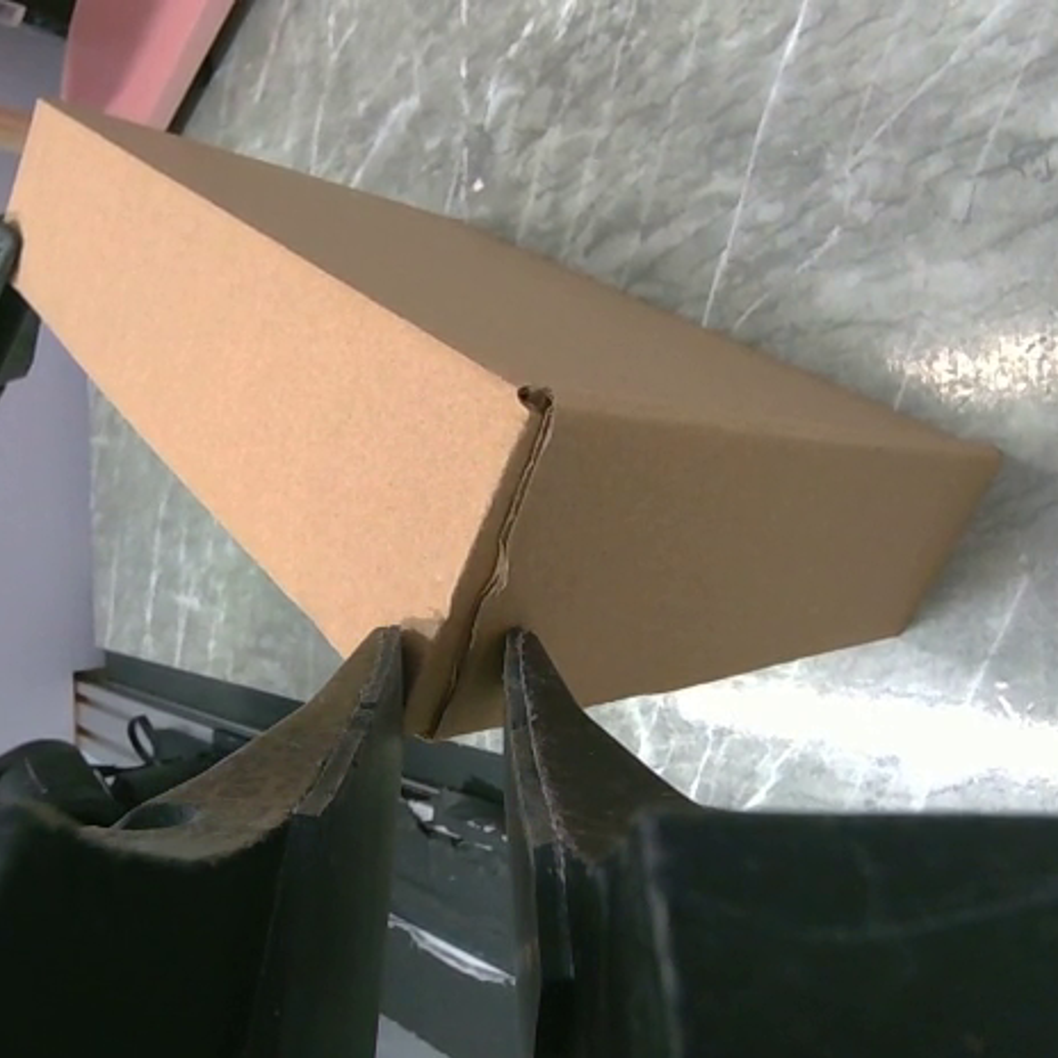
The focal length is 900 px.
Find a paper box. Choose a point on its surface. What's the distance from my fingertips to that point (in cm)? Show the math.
Where the fingertips would meet: pixel (455, 654), depth ≈ 14.9 cm
Paper box: pixel (461, 443), depth ≈ 13.5 cm
Forward = object depth - fingertip depth = 13.5 - 14.9 = -1.4 cm
Right of the fingertips ≈ 0.2 cm
Down from the fingertips ≈ -3.3 cm
Total distance = sqrt(forward^2 + right^2 + down^2) = sqrt((-1.4)^2 + 0.2^2 + (-3.3)^2) = 3.6 cm
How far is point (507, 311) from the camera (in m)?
0.189
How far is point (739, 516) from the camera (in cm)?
17.0
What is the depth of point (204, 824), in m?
0.073
